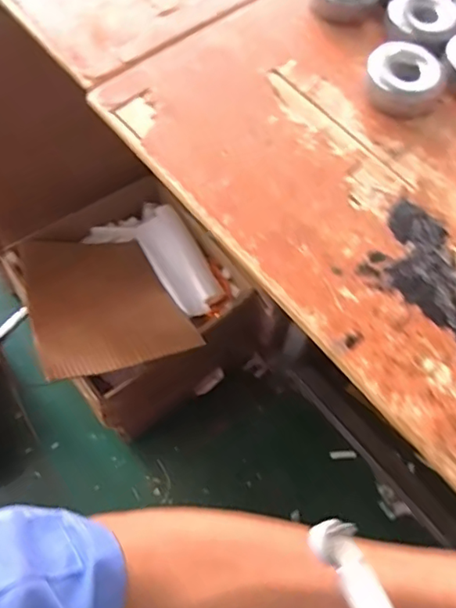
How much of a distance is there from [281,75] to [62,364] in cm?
48.4

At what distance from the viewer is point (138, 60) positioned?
0.555 metres

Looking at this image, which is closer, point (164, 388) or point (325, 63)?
point (325, 63)

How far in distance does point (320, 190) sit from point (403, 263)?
0.099 metres

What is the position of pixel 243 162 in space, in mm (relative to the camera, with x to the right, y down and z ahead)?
(15, -131, 505)

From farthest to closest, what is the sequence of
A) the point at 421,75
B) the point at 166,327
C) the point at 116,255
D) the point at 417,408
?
the point at 116,255, the point at 166,327, the point at 421,75, the point at 417,408

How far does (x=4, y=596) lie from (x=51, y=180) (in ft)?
2.527

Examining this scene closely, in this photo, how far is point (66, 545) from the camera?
0.306m

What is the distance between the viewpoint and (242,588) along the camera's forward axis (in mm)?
304

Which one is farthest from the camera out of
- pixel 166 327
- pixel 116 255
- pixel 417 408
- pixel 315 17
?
pixel 116 255

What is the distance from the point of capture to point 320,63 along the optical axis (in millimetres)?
558

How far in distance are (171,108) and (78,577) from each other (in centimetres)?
40.7

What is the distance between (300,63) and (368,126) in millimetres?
101

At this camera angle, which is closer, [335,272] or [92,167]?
[335,272]

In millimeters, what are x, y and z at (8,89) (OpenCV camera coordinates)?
(-311, -304, 776)

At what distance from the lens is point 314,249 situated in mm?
472

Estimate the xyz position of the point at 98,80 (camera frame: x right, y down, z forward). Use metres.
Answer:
(-0.128, -0.223, 0.542)

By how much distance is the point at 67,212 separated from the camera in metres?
0.972

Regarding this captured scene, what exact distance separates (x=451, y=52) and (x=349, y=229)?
0.228 meters

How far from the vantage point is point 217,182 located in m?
0.498

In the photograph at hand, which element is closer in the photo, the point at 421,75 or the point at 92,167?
the point at 421,75

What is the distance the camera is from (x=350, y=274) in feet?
1.525

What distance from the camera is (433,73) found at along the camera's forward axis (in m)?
0.522
